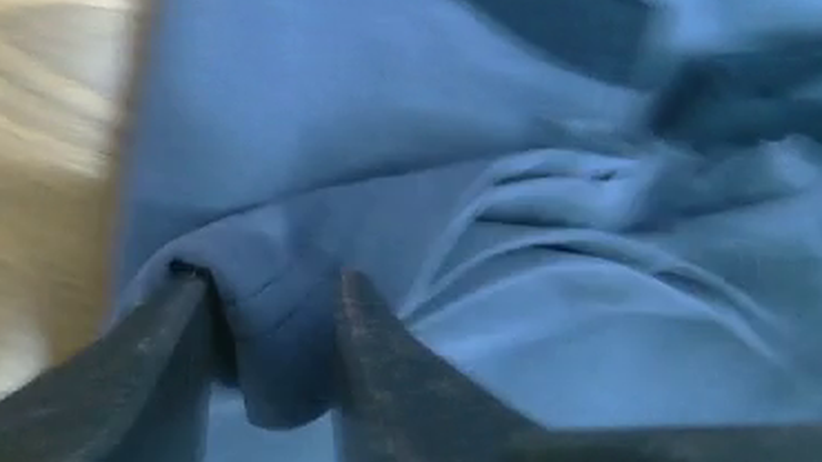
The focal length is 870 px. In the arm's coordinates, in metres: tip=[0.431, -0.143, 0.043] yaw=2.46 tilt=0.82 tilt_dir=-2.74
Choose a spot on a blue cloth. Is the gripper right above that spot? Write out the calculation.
Blue cloth: at (620, 94)
Going straight down, the gripper lands at: (269, 284)
Offset right in the picture ≈ 0.096 m
Offset up in the picture ≈ 0.028 m
Picture right, in the arm's axes = (cos(yaw), sin(yaw)) = (cos(2.46), sin(2.46)) = (-0.777, 0.630)
Picture up, in the arm's axes = (-sin(yaw), cos(yaw)) = (-0.630, -0.777)
Move = offset right × picture right + offset up × picture up = 0.096 × (-0.777, 0.630) + 0.028 × (-0.630, -0.777) = (-0.092, 0.039) m
Goal = tip + move = (0.431, -0.143) + (-0.092, 0.039) = (0.339, -0.104) m
Length of the move = √((-0.092)² + 0.039²) = 0.100 m
Lined up (within 0.02 m)? 0.100 ≥ 0.02, so no
